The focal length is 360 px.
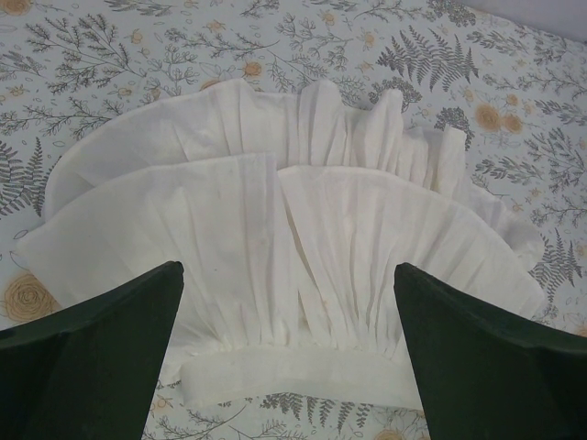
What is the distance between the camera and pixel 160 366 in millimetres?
126

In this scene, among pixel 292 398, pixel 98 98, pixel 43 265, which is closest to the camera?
pixel 43 265

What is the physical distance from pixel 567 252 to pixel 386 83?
32.2 centimetres

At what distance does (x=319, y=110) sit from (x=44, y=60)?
28.4 centimetres

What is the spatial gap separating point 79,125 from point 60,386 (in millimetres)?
350

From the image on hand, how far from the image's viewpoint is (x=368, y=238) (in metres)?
0.355

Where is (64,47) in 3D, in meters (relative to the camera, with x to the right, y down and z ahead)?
(-0.239, -0.184, 0.365)

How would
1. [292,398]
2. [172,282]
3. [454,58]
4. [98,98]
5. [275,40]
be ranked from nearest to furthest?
[172,282] < [292,398] < [98,98] < [275,40] < [454,58]

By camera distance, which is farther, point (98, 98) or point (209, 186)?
point (98, 98)

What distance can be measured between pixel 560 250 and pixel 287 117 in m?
0.390

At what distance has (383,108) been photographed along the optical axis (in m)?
0.382

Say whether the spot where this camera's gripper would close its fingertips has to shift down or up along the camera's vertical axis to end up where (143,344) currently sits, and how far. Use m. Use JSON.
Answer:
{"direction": "down", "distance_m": 0.019}

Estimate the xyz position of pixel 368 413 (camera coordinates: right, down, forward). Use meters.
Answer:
(0.072, 0.189, 0.353)

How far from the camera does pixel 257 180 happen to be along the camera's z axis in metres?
0.334

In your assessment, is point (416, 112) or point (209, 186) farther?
point (416, 112)

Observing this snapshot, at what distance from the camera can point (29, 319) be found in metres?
0.303

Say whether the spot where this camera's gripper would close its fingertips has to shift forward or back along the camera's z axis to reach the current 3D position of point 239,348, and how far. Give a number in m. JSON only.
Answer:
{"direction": "forward", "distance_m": 0.154}

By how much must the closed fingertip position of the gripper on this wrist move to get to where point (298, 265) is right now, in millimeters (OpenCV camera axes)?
(6, 18, 175)

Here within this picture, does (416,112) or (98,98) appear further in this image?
(416,112)

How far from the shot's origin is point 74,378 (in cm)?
7.7

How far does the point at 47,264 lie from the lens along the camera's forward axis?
29.8 cm

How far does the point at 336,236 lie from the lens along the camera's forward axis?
1.140 ft

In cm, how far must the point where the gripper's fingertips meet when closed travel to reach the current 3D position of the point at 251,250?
17.0

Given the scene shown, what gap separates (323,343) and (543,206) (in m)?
0.362

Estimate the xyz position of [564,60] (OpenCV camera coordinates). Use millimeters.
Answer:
(415, -255, 544)

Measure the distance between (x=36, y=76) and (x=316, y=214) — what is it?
31.1 centimetres

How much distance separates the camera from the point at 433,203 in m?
0.382
